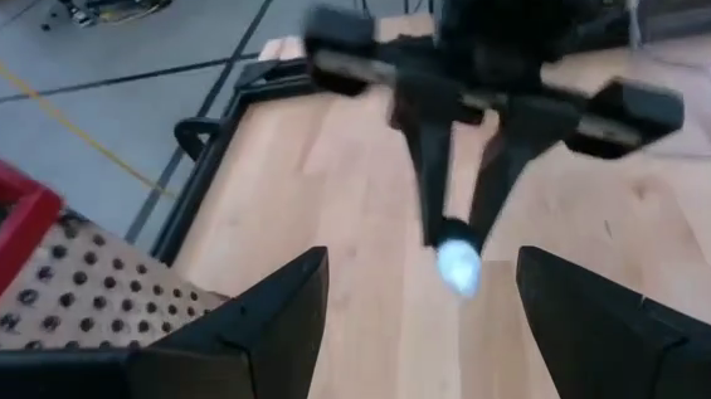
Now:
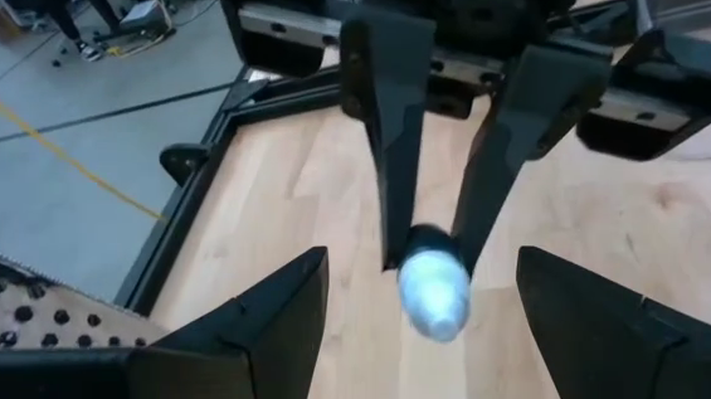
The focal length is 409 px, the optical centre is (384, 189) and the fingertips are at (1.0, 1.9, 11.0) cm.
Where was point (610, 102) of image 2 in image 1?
[586, 123]
